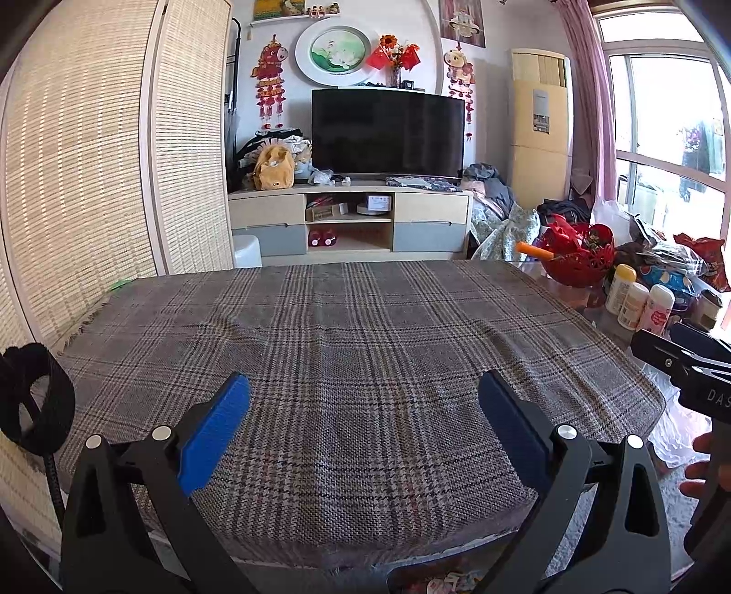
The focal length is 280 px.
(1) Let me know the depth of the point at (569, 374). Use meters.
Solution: 0.284 m
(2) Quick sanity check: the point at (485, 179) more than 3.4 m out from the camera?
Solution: No
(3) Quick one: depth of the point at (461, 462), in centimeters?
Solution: 20.2 cm
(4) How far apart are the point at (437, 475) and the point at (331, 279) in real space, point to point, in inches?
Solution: 16.2 in
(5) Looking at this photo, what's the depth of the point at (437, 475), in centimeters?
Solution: 19.3 cm
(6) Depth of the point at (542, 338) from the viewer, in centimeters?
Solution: 35.9 cm
